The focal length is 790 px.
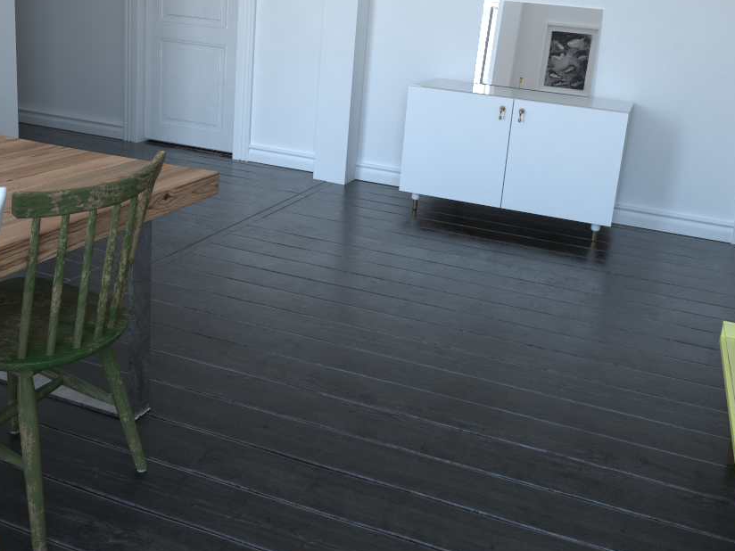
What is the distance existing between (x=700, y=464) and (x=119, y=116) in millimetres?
4761

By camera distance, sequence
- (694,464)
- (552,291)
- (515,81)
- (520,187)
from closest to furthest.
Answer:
(694,464)
(552,291)
(520,187)
(515,81)

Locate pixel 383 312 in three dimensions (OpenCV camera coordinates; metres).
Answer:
(0.06, 0.14, 3.16)

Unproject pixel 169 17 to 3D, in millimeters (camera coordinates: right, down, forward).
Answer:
(-1407, -1823, 5434)

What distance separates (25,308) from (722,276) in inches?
132

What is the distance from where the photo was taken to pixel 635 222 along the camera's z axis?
15.2 ft

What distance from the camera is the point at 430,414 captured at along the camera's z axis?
2449mm

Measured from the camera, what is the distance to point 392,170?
5.08 metres

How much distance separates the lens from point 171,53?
5.51 m

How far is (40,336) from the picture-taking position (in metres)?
1.76

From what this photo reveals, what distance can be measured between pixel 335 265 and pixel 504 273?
2.60 feet

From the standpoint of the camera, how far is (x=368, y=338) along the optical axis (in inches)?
115

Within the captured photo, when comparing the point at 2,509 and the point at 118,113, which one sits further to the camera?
the point at 118,113

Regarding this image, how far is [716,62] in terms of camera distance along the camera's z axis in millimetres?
4208

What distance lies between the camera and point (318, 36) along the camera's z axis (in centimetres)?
501

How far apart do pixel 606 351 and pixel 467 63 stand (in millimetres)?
2373

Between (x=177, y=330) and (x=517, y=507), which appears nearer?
(x=517, y=507)

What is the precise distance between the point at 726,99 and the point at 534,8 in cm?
120

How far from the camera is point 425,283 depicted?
3.49 meters

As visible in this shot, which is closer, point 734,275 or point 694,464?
point 694,464

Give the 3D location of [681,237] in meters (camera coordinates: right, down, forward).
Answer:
(1.81, -0.22, 4.50)

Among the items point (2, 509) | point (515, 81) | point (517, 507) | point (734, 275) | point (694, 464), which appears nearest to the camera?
point (2, 509)

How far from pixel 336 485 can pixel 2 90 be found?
318 centimetres
